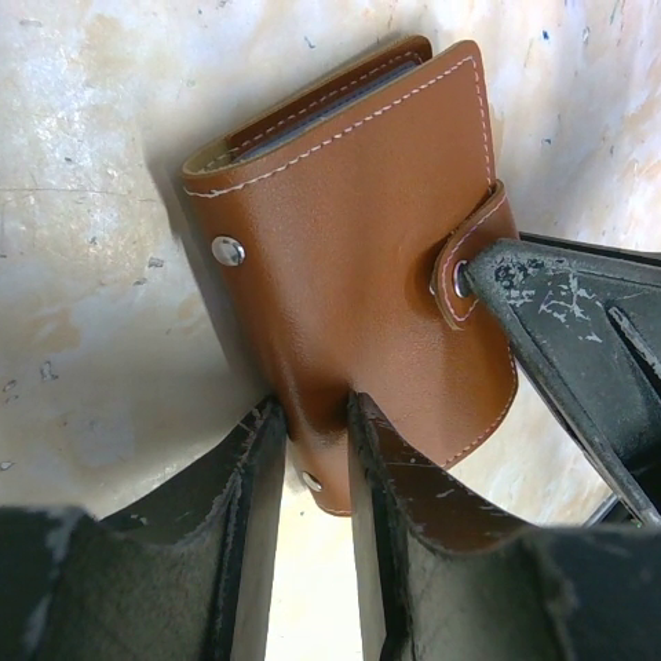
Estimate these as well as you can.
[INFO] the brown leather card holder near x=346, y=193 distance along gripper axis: 1.8 centimetres
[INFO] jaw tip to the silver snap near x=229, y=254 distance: 5.1 centimetres
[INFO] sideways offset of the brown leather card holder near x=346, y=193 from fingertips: 0.7 centimetres right
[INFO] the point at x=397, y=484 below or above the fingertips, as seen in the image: below
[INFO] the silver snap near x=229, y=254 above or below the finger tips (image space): above
